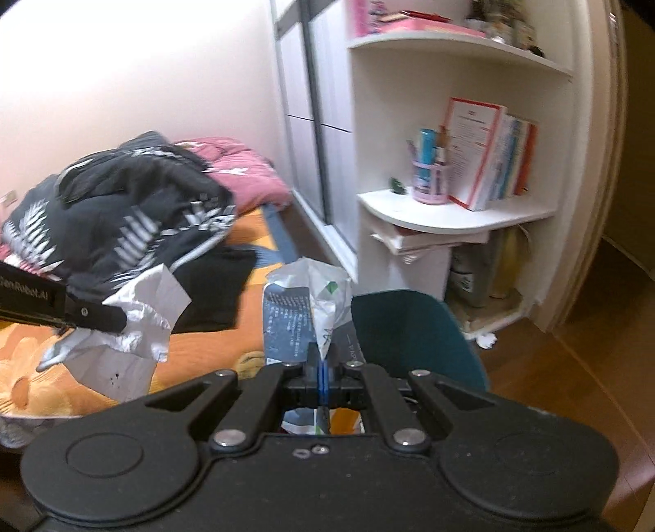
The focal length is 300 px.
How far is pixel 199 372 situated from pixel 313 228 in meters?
1.08

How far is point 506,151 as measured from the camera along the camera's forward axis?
58.6cm

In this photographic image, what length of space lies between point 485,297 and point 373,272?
35.7 centimetres

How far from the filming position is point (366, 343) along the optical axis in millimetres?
451

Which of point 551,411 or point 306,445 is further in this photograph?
point 551,411

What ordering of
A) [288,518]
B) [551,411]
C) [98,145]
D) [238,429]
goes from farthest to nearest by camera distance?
[98,145], [551,411], [238,429], [288,518]

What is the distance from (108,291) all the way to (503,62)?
1.12m

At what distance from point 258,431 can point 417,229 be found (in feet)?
2.04

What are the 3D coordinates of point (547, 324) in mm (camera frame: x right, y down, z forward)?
(752, 156, 810)

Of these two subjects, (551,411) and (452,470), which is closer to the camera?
(452,470)

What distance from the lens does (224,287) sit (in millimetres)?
495

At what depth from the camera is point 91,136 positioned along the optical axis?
3.952 ft

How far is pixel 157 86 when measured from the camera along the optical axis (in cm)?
121.2

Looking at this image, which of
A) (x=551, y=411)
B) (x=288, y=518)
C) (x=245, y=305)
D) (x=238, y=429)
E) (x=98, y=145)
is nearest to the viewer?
(x=288, y=518)

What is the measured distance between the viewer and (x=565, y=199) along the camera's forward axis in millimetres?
624

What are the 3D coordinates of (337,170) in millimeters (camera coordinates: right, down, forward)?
(53, -393, 1059)

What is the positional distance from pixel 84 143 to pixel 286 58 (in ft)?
4.02

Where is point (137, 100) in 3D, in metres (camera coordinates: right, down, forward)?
(-1.012, -0.966, 1.210)

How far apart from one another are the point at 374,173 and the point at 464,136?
0.26 m

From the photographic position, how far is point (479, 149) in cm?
60.4

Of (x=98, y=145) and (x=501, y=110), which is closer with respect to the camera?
(x=501, y=110)

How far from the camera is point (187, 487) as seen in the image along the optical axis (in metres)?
0.04

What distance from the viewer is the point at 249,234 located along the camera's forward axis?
27.04 inches
